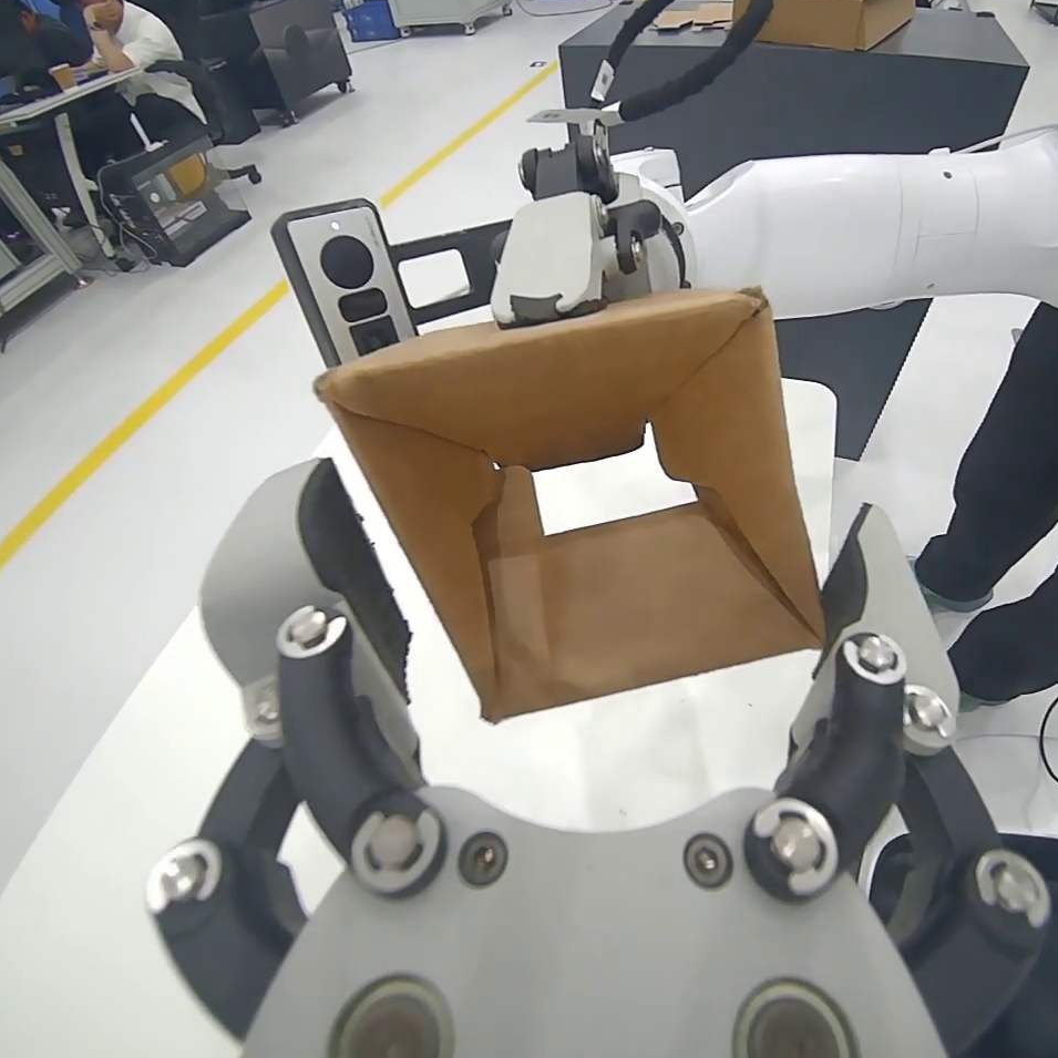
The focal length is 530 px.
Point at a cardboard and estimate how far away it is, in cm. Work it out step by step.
Position in the image: (449, 419)
Opposite edges: (399, 541), (789, 452)
Size in the image = sqrt((789 - 399)**2 + (541 - 452)**2) = 400 px
True size ~ 7.8 cm
Depth = focal length * true size / size in the image = 530 * 7.8 / 400 = 10.3 cm
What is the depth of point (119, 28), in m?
2.108
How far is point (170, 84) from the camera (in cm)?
229.3
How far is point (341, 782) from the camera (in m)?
0.066
